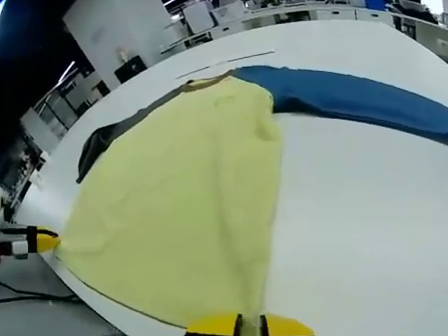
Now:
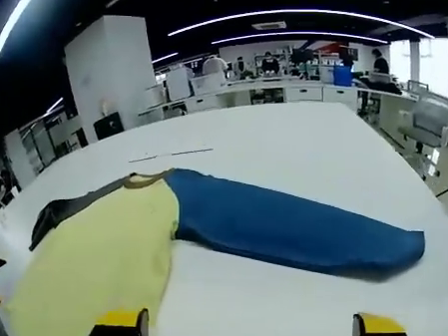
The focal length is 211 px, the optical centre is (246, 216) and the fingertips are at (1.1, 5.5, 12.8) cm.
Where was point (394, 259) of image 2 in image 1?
out of view
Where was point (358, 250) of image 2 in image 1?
out of view
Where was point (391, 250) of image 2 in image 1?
out of view
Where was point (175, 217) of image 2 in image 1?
[265, 97]
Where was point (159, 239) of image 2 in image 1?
[257, 113]
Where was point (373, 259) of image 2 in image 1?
out of view
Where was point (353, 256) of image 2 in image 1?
out of view
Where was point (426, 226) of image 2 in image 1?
out of view
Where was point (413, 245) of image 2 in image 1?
out of view
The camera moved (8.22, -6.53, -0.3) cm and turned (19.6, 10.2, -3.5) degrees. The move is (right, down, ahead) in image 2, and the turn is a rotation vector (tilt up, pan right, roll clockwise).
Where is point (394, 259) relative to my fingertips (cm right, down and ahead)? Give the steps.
Match in image 1: out of view, so can't triangulate
Depth ≈ 17.4 cm
Right of the camera ≈ 15.1 cm
Down from the camera ≈ 4.4 cm
From the fingertips = (right, down, depth) - fingertips = (15.1, 4.4, 17.4) - (1.1, 5.5, 12.8) = (14.0, -1.1, 4.6) cm
Between the fingers? no
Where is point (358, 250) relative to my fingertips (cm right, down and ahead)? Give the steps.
Match in image 1: out of view, so can't triangulate
Depth ≈ 19.6 cm
Right of the camera ≈ 11.7 cm
Down from the camera ≈ 3.6 cm
From the fingertips = (right, down, depth) - fingertips = (11.7, 3.6, 19.6) - (1.1, 5.5, 12.8) = (10.6, -1.9, 6.8) cm
Between the fingers? no
